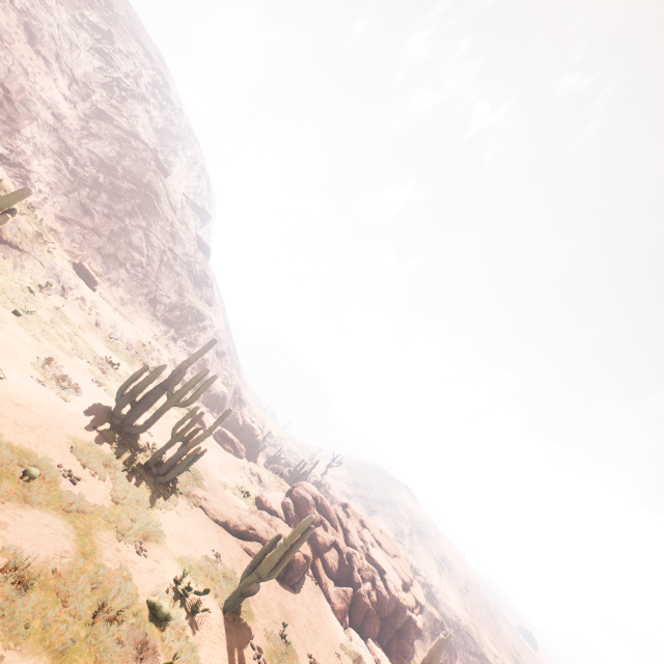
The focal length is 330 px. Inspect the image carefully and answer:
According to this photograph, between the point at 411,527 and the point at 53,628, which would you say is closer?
the point at 53,628

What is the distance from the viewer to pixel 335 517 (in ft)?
77.2

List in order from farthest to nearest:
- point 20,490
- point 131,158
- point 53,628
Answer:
point 131,158 → point 20,490 → point 53,628

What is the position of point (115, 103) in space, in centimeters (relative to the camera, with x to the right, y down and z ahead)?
(-3665, -3876, 5625)

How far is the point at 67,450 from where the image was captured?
9.88 m

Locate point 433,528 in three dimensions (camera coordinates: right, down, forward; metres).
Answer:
(23.92, 46.49, 78.50)

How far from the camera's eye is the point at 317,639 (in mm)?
13789

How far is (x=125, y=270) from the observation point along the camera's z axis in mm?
39312

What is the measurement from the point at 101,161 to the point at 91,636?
174 ft

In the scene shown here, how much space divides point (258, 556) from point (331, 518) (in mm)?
13830

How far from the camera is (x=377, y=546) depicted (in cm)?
2383

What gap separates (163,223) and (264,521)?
4605 cm

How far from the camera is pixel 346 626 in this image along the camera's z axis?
17.8 meters

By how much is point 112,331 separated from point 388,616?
2689cm

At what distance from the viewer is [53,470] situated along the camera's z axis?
28.0 feet

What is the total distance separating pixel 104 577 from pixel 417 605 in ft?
75.1

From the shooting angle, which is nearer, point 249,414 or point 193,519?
point 193,519

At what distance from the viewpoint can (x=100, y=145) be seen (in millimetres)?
44781

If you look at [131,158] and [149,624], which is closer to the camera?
[149,624]

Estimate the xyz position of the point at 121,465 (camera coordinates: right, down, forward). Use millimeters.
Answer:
(-7510, 4765, 11867)

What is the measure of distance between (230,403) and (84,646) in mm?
50248

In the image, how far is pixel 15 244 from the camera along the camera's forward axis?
63.0ft

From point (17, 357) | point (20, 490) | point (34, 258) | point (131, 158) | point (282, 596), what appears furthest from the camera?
point (131, 158)
